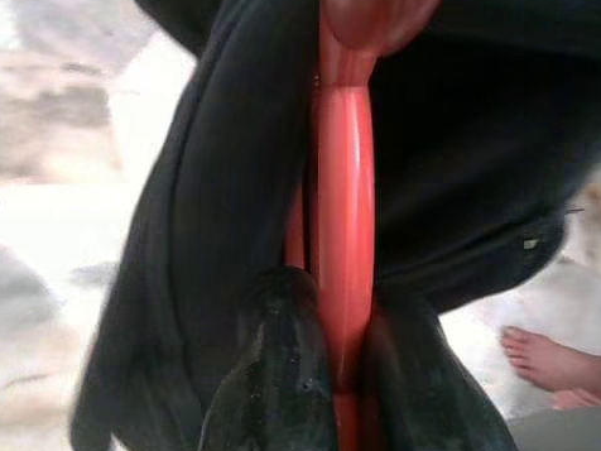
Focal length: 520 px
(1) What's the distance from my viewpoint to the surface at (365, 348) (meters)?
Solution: ~0.078 m
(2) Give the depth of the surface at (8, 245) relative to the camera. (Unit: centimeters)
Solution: ~80.8 cm
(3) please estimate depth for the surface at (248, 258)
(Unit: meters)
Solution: ~0.112 m
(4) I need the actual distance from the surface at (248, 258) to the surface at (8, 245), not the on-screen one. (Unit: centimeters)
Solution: ~83.4 cm
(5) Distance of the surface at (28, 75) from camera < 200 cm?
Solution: Yes
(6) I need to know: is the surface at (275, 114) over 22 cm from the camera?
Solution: No
